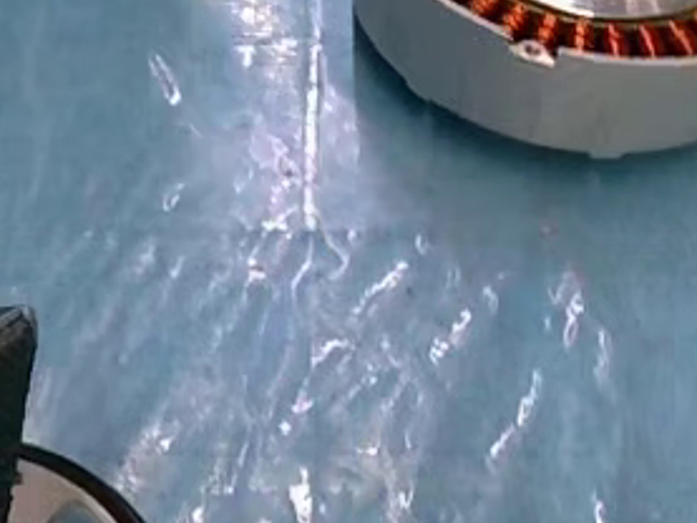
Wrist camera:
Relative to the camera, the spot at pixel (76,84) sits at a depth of 7.6 in.
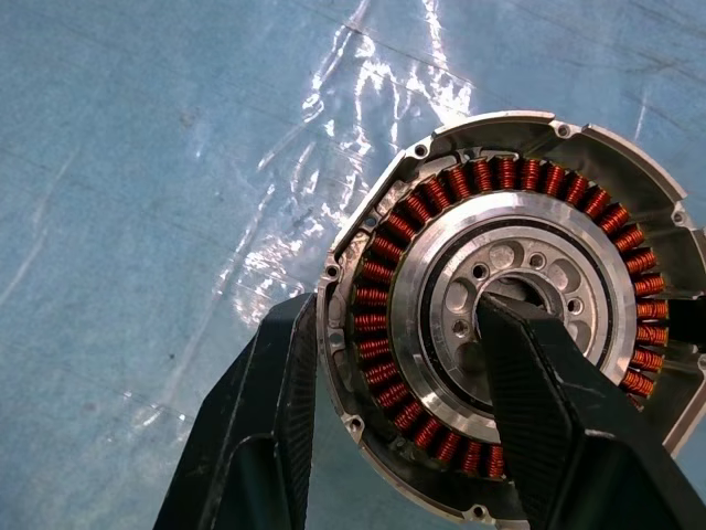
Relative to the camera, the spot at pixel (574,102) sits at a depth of 5.7 in.
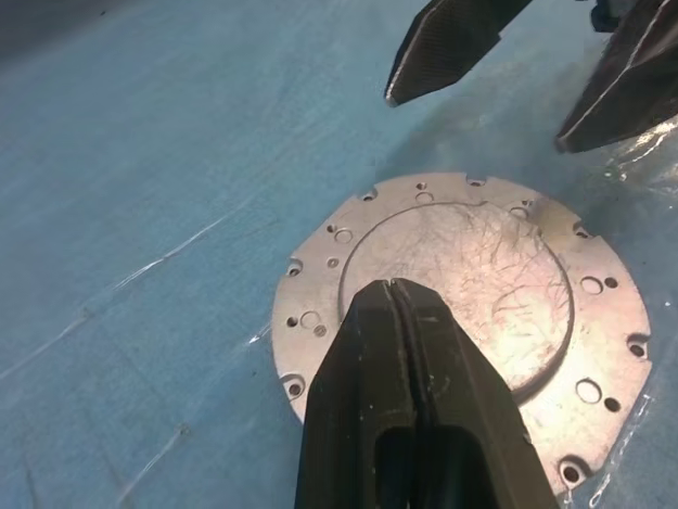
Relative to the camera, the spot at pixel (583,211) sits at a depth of 6.4 in.
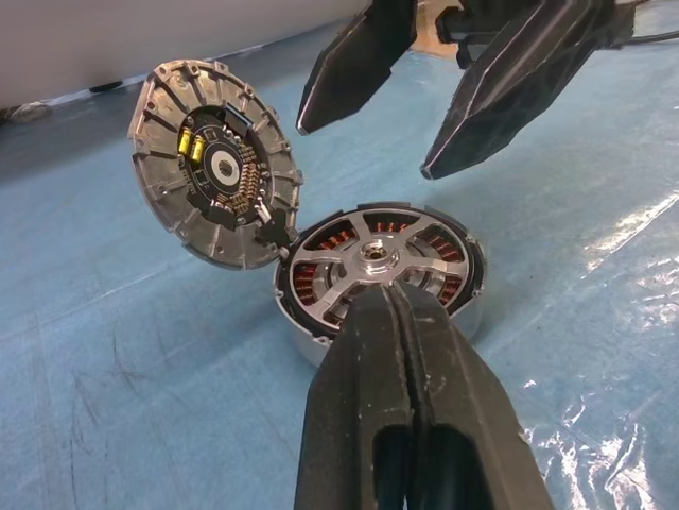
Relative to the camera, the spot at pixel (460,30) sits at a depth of 6.6 in.
